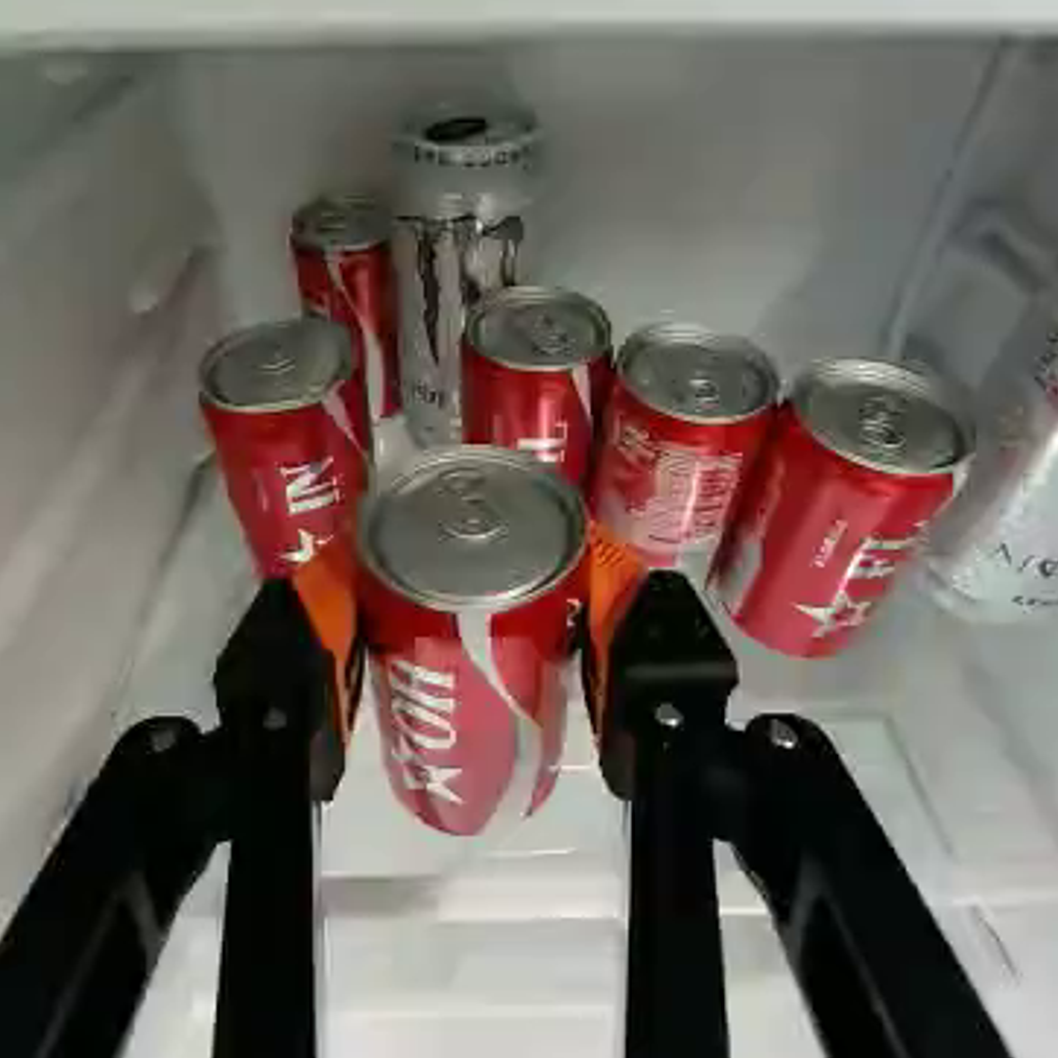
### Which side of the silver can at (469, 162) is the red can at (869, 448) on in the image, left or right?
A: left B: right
B: right

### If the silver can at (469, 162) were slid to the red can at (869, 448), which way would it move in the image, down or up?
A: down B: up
A: down

